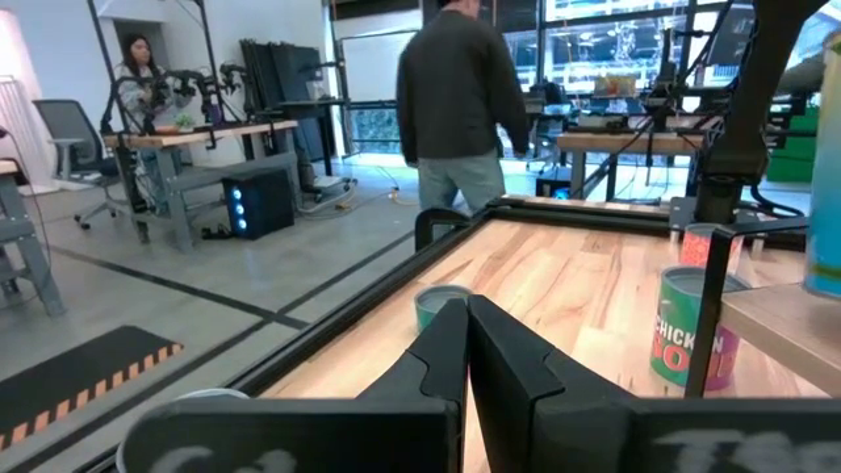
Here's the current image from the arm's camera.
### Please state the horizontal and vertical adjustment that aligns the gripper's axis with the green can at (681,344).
0.200 m right / 0.143 m down

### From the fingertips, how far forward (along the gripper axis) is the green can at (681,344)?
0.202 m

